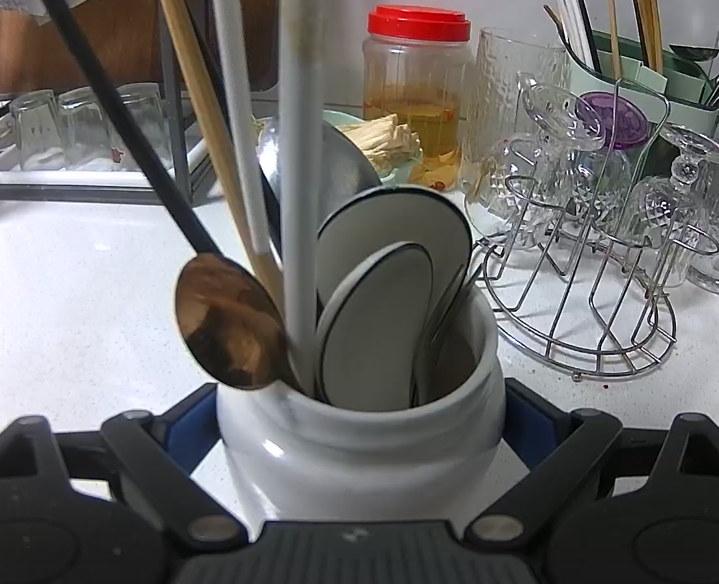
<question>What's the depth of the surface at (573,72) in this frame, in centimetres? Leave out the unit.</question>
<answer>35.2</answer>
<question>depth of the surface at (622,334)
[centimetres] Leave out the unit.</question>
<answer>30.2</answer>
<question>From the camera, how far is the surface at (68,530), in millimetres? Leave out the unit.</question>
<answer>49</answer>
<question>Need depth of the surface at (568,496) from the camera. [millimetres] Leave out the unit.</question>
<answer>63</answer>
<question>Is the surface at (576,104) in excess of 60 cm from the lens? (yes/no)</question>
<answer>no</answer>
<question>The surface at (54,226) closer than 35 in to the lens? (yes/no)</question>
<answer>yes</answer>
